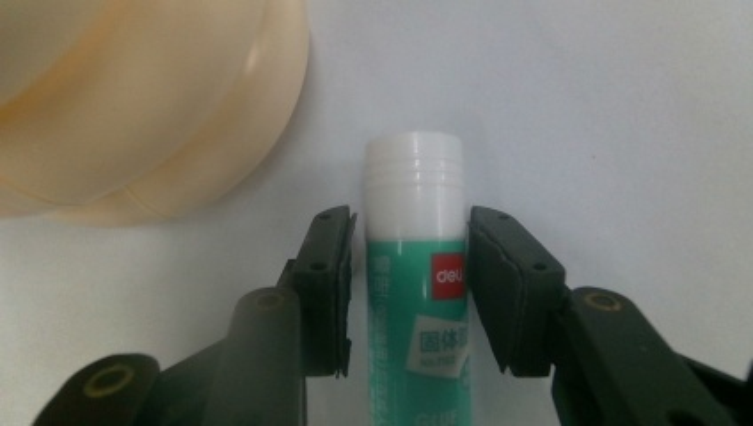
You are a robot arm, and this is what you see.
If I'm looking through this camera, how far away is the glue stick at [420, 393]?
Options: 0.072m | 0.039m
0.072m
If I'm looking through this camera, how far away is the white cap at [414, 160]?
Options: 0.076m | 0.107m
0.076m
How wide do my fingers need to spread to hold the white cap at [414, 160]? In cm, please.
2.0cm
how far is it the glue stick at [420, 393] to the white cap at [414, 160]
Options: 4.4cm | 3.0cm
4.4cm
